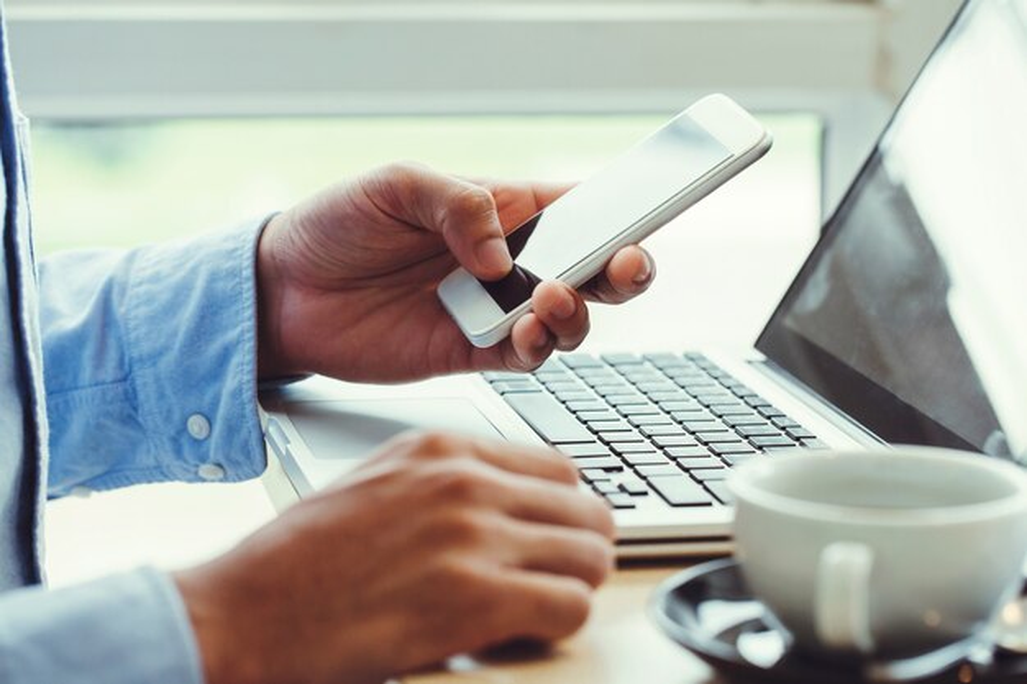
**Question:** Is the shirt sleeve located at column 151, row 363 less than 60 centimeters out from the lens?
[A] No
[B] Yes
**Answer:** A

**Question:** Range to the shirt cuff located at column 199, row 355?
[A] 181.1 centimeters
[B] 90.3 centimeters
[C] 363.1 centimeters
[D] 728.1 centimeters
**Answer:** B

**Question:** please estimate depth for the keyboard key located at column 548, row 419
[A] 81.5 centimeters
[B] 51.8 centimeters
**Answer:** A

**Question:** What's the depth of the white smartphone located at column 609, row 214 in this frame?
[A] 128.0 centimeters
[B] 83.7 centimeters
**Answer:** B

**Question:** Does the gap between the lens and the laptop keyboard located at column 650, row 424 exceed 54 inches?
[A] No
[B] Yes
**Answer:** A

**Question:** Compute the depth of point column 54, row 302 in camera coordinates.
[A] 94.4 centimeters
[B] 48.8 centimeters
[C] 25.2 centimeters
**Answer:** A

